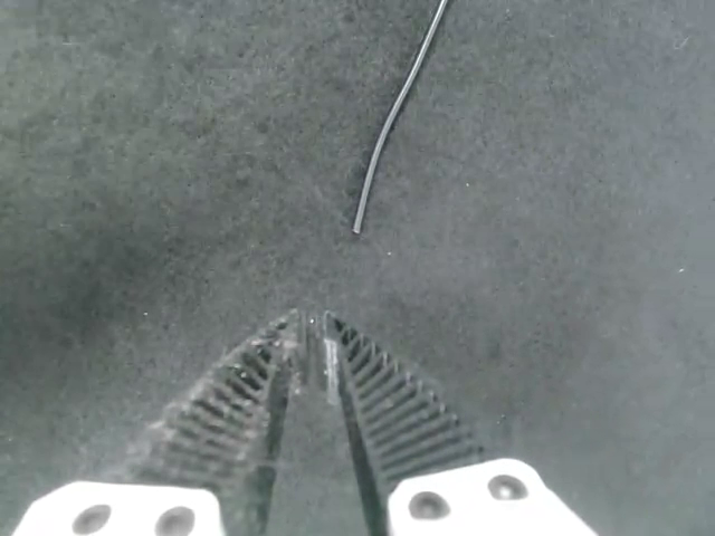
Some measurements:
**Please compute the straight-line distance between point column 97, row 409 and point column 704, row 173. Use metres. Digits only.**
0.273

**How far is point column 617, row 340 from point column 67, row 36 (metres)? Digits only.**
0.248

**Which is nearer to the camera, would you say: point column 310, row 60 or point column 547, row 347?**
point column 310, row 60

